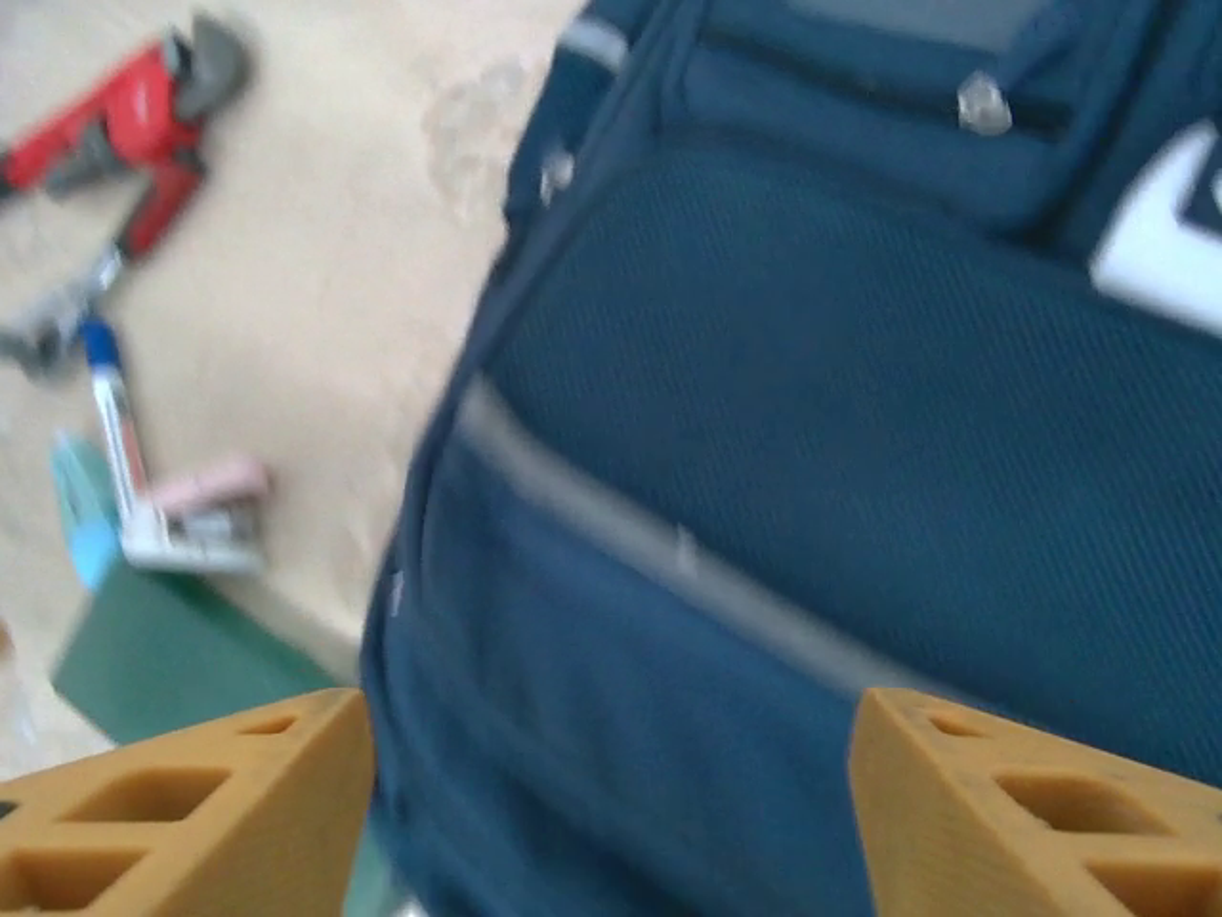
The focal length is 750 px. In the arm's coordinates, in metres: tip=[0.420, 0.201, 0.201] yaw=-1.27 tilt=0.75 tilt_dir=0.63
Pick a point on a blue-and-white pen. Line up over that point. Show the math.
Blue-and-white pen: at (117, 428)
Going straight down, the gripper lands at: (729, 680)
Error right in the picture ≈ -0.313 m
Error up in the picture ≈ 0.111 m
Picture right, in the arm's axes = (cos(yaw), sin(yaw)) = (cos(-1.27), sin(-1.27)) = (0.296, -0.955)
Picture up, in the arm's axes = (-sin(yaw), cos(yaw)) = (0.955, 0.296)
Move = error right · picture right + error up · picture up = -0.313 · (0.296, -0.955) + 0.111 · (0.955, 0.296) = (0.013, 0.332) m
Target = tip + move = (0.420, 0.201) + (0.013, 0.332) = (0.433, 0.533) m
Length of the move = √(0.013² + 0.332²) = 0.332 m
Lined up already (within 0.02 m)? 0.332 ≥ 0.02, so no
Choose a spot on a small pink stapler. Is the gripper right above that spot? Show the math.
Small pink stapler: at (201, 488)
Going straight down, the gripper lands at: (729, 680)
Error right in the picture ≈ -0.244 m
Error up in the picture ≈ 0.075 m
Picture right, in the arm's axes = (cos(yaw), sin(yaw)) = (cos(-1.27), sin(-1.27)) = (0.296, -0.955)
Picture up, in the arm's axes = (-sin(yaw), cos(yaw)) = (0.955, 0.296)
Move = error right · picture right + error up · picture up = -0.244 · (0.296, -0.955) + 0.075 · (0.955, 0.296) = (-0.001, 0.255) m
Target = tip + move = (0.420, 0.201) + (-0.001, 0.255) = (0.419, 0.456) m
Length of the move = √((-0.001)² + 0.255²) = 0.255 m
Lined up (within 0.02 m)? 0.255 ≥ 0.02, so no
